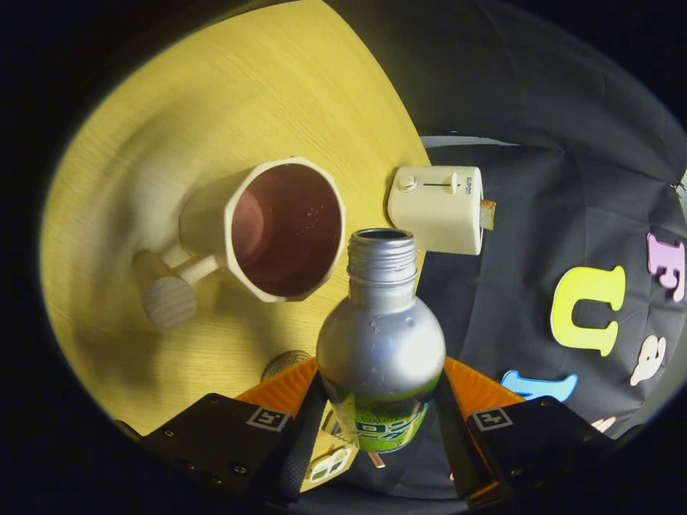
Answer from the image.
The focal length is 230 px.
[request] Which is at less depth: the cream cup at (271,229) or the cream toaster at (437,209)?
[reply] The cream cup.
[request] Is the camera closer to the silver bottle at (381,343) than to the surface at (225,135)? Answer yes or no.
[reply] Yes.
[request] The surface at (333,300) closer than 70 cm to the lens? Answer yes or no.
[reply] Yes.
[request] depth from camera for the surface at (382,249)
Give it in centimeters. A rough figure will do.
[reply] 8 cm.
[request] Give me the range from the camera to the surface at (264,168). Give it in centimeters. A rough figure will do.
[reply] 9 cm.
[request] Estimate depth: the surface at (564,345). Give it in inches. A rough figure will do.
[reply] 15 in.
